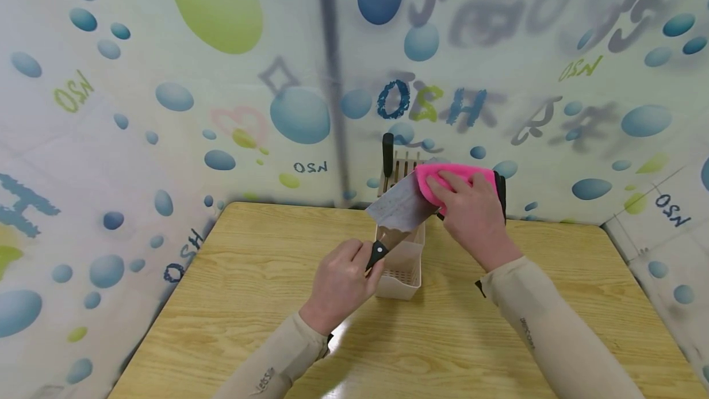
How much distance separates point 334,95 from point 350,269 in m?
0.342

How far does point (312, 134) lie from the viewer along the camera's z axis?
1.873 ft

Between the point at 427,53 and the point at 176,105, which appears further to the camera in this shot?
the point at 176,105

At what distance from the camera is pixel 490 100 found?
1.580 feet

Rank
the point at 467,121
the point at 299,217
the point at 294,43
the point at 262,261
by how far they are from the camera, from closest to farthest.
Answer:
the point at 294,43
the point at 467,121
the point at 262,261
the point at 299,217

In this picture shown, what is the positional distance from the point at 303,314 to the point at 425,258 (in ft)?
1.151

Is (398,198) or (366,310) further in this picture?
(366,310)

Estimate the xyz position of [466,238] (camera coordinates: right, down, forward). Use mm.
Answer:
(150, 59, 361)

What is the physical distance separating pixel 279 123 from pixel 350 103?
157 mm

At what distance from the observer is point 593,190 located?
0.569m

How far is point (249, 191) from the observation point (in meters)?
0.767

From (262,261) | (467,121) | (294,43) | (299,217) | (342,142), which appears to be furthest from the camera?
(299,217)

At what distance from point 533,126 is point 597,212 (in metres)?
0.336

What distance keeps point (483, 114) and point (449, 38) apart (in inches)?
6.26

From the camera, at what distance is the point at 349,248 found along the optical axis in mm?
373

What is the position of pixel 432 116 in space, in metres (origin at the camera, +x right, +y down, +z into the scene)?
(0.154, -0.183, 0.538)

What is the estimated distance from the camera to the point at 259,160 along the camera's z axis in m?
0.658

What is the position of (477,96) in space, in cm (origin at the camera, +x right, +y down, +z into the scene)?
(21.8, -20.2, 47.8)

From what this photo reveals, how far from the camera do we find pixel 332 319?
348 mm

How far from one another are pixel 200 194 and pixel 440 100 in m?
0.586

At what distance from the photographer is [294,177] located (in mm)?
679

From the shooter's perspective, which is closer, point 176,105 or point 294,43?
point 294,43

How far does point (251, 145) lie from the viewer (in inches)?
24.42
